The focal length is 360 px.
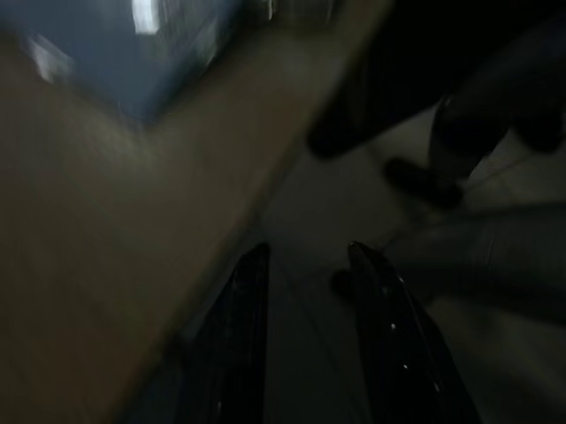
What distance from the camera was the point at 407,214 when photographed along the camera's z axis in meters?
0.85

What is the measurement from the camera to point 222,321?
0.259 feet

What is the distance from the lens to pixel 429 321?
0.256 ft

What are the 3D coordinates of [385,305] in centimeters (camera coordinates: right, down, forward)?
(2.3, 2.1, 8.0)

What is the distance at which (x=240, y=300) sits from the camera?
0.277 ft

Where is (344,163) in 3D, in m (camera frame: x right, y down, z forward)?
(0.151, -0.120, 0.861)

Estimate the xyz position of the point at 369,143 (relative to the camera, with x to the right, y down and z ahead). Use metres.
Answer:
(0.217, -0.175, 0.884)

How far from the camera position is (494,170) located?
0.90 meters

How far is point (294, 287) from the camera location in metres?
0.76

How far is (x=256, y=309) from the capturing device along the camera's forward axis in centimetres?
8.1

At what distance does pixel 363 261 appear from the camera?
0.321ft

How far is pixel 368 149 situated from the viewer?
2.882 ft
